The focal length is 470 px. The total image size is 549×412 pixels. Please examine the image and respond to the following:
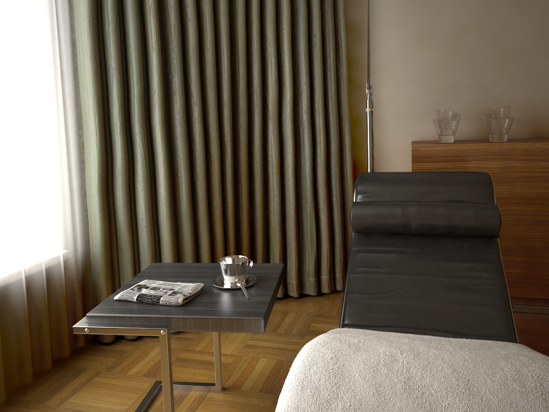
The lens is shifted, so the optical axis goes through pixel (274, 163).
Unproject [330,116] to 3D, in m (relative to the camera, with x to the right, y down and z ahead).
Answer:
(0.33, -0.28, 2.81)

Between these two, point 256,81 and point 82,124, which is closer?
point 82,124

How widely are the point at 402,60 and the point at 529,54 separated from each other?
72 centimetres

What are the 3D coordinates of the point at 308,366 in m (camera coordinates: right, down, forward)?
(0.07, 0.45, 1.05)

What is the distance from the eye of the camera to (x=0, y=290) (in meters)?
1.83

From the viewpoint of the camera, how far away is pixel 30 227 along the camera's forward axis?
6.38ft

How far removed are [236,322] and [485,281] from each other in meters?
0.95

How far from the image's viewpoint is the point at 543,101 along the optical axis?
2762 millimetres

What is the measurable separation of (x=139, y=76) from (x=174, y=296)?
1.21m

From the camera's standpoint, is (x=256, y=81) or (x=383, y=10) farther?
(x=383, y=10)

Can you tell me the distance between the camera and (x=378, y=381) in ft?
3.24

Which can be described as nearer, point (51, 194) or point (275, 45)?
point (51, 194)

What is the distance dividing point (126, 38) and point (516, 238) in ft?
7.23

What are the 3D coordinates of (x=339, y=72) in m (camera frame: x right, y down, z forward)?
(0.39, -0.55, 2.85)

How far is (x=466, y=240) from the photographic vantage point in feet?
6.14

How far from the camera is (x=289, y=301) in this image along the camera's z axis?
9.09ft

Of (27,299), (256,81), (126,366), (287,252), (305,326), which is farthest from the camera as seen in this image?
(287,252)

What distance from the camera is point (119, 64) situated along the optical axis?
2200 mm

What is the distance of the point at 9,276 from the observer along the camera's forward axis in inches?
72.9

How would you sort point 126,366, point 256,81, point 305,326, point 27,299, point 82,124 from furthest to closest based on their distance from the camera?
point 256,81 > point 305,326 > point 82,124 > point 126,366 > point 27,299

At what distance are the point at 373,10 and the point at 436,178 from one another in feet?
4.57

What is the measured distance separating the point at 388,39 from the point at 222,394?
7.28 feet

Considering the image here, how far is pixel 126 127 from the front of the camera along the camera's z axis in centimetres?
231
